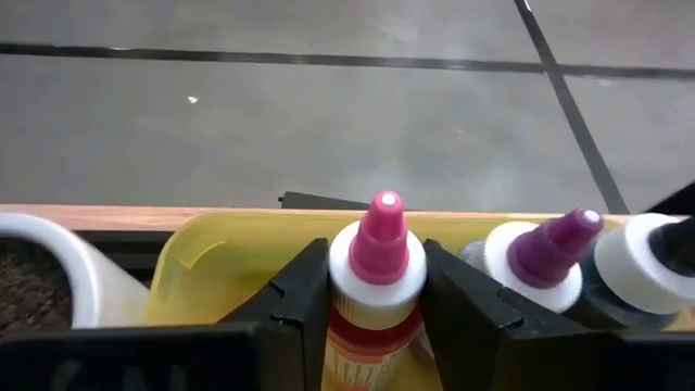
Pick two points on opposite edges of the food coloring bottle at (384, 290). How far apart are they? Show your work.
True size ≈ 2.2 cm
Edges: (332, 289), (418, 292)
Size in pixels = √((418 − 332)² + (292 − 289)²) = 86 px
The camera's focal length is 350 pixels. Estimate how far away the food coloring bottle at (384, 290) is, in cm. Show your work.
Distance = focal length × true size ÷ size in pixels = 350 × 2.2 ÷ 86 = 9.0 cm
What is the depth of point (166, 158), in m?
1.232
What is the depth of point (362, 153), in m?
1.289
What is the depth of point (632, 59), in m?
1.697
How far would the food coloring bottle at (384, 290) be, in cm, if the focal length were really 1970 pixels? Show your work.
Distance = focal length × true size ÷ size in pixels = 1970 × 2.2 ÷ 86 = 50.4 cm
